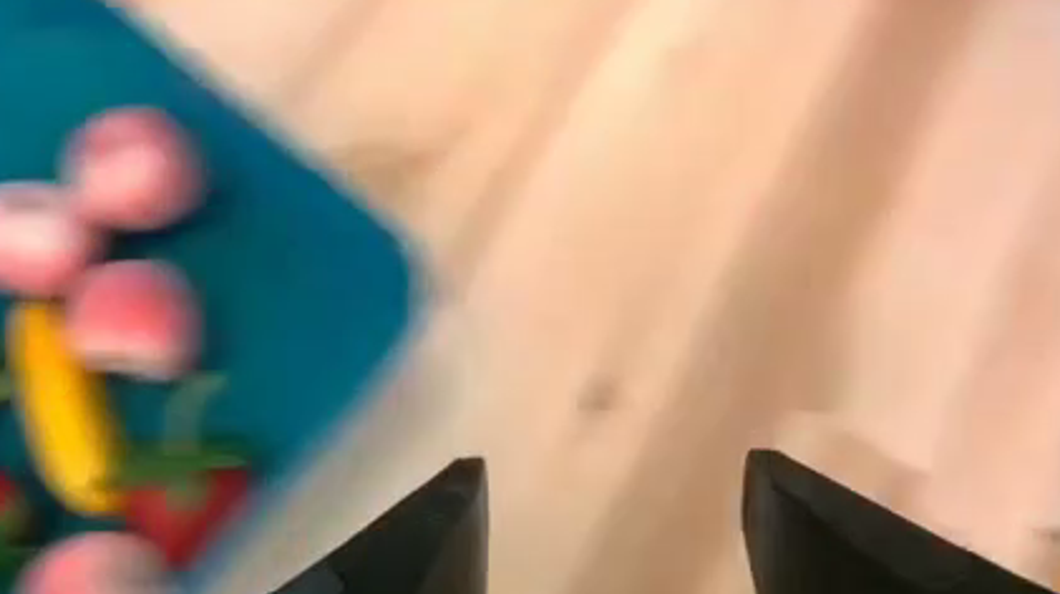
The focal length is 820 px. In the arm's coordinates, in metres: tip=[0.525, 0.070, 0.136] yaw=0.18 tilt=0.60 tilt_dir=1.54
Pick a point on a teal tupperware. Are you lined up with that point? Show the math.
Teal tupperware: pixel (283, 265)
Going straight down, the gripper lands at: (509, 521)
Offset right in the image ≈ -0.068 m
Offset up in the image ≈ 0.073 m
Image right, in the arm's axes = (cos(yaw), sin(yaw)) = (cos(0.18), sin(0.18)) = (0.984, 0.179)
Image up, in the arm's axes = (-sin(yaw), cos(yaw)) = (-0.179, 0.984)
Move = offset right × image right + offset up × image up = -0.068 × (0.984, 0.179) + 0.073 × (-0.179, 0.984) = (-0.080, 0.060) m
New position = tip + move = (0.525, 0.070) + (-0.080, 0.060) = (0.445, 0.130) m
Length of the move = √((-0.080)² + 0.060²) = 0.100 m
Lined up (within 0.02 m)? 0.100 ≥ 0.02, so no
